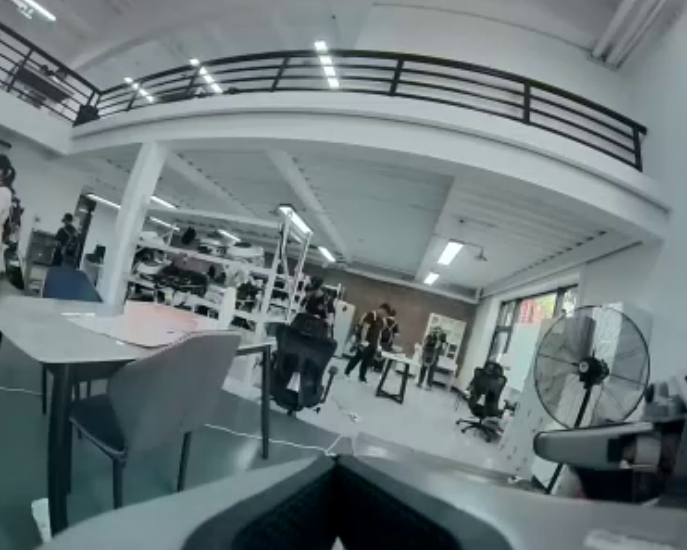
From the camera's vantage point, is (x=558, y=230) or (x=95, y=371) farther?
(x=558, y=230)

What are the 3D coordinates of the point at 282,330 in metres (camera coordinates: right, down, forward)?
(-0.501, 0.450, 2.217)

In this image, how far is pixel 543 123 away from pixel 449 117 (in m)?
1.094

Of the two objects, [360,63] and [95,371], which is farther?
[360,63]

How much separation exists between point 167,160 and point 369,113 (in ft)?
9.979

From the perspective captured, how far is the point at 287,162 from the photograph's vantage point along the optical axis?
3.292 m

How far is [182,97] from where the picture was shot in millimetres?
3255

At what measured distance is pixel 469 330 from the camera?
182.46 inches

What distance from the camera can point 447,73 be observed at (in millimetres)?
2523

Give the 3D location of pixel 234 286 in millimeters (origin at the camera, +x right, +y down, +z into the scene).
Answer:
(-586, 50, 1441)

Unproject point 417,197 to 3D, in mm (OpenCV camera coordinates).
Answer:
(934, -998, 3519)

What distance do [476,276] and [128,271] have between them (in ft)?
17.086

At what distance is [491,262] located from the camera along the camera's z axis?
14.884ft

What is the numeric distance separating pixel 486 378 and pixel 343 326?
2407mm

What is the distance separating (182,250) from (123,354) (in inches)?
90.36

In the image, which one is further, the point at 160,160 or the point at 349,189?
the point at 349,189

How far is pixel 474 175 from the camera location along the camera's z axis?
2.218 m

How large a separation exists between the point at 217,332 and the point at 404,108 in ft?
7.590

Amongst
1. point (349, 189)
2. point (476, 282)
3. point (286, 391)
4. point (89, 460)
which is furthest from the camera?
point (476, 282)

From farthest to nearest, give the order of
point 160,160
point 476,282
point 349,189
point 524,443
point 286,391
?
point 476,282 > point 349,189 > point 160,160 > point 524,443 > point 286,391

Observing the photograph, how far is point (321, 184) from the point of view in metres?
3.913

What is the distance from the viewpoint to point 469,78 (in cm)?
246.2

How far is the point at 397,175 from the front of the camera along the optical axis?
315.0 centimetres
